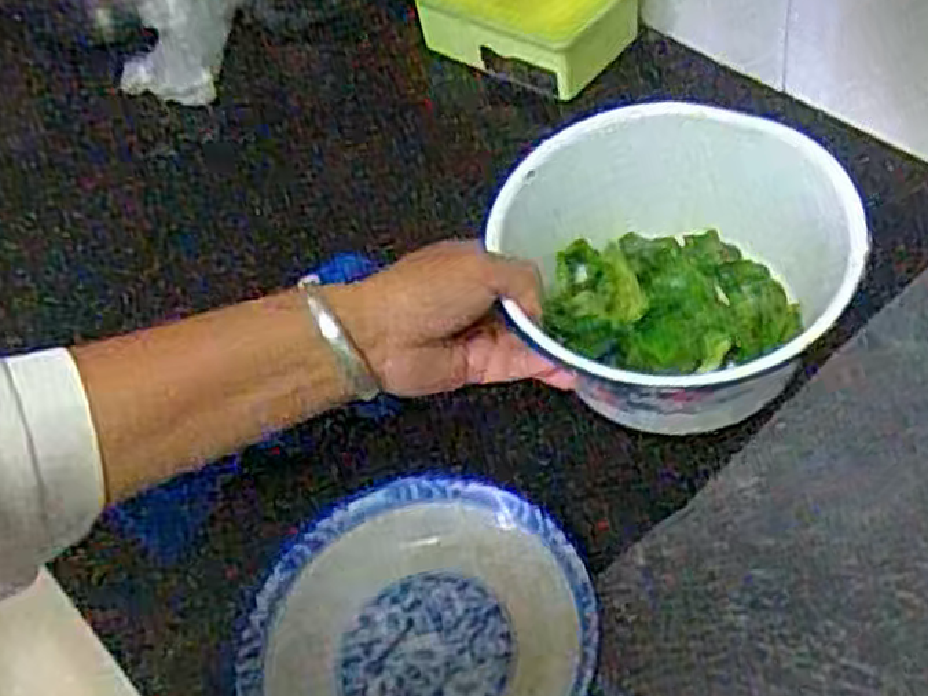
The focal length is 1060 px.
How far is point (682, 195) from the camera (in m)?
0.51
